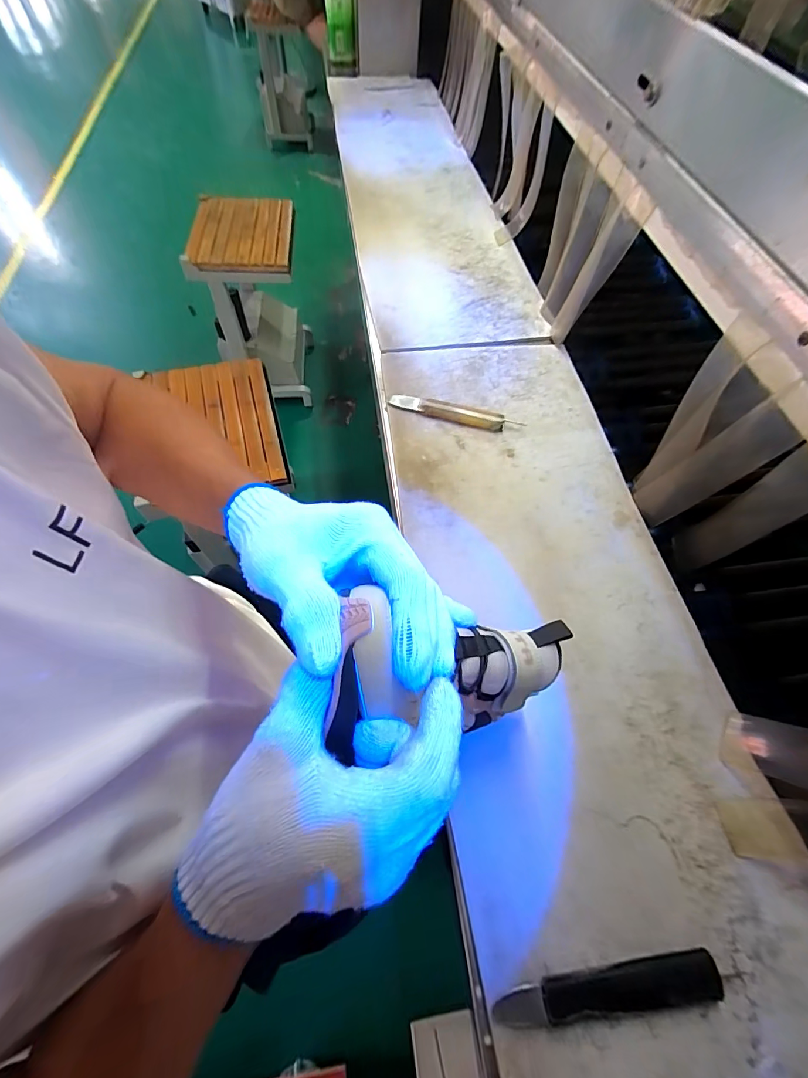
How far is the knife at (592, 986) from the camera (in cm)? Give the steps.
Edge pixels: (491, 1012), (720, 974)
Real size parallel to the image plane ≈ 17.1 cm
Size in pixels = √((720 − 491)² + (1012 − 974)²) = 232 px
Focal length ≈ 410 px
Depth = focal length × real size ÷ size in pixels = 410 × 17.1 ÷ 232 = 30.2 cm
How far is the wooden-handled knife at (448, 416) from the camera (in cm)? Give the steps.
Edge pixels: (390, 397), (525, 427)
Real size parallel to the image plane ≈ 19.2 cm
Size in pixels = √((525 − 390)² + (427 − 397)²) = 138 px
Depth = focal length × real size ÷ size in pixels = 410 × 19.2 ÷ 138 = 57.0 cm
